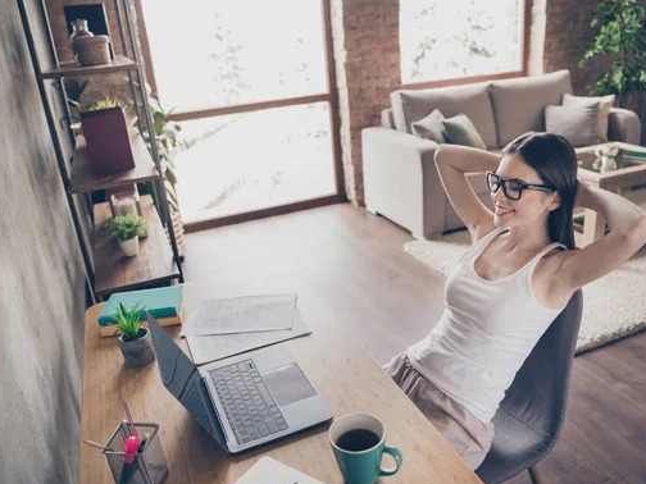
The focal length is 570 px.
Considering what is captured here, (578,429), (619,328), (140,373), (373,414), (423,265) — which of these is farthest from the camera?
(423,265)

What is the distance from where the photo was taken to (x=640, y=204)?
13.5ft

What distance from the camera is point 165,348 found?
1048 millimetres

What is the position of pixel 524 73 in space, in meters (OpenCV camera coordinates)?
(1.79, -1.50, 5.02)

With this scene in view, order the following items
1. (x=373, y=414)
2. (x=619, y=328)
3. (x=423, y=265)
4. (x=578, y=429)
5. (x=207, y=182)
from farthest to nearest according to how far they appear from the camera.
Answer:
(x=207, y=182) → (x=423, y=265) → (x=619, y=328) → (x=578, y=429) → (x=373, y=414)

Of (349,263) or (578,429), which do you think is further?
(349,263)

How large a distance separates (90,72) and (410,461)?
166 centimetres

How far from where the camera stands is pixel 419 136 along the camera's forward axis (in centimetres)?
396

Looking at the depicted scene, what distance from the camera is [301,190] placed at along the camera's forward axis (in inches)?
184

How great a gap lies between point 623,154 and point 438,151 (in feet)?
7.93

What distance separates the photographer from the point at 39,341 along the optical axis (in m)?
1.41

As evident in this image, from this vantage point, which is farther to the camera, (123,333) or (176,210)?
(176,210)

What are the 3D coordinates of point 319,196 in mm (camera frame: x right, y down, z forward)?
(-25, -376, 4734)

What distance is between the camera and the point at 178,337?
4.80ft

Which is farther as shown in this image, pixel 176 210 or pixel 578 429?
pixel 176 210

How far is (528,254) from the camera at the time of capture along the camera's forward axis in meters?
1.40

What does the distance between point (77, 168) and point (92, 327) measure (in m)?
0.88

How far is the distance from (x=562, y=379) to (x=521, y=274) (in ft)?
0.89

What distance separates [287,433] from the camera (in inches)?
43.2

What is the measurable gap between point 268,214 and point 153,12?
1647 millimetres

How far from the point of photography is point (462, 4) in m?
4.61

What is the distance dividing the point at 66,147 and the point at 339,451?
2281 mm

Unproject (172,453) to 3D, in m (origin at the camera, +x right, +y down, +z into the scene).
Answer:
(-0.28, 0.40, 1.08)
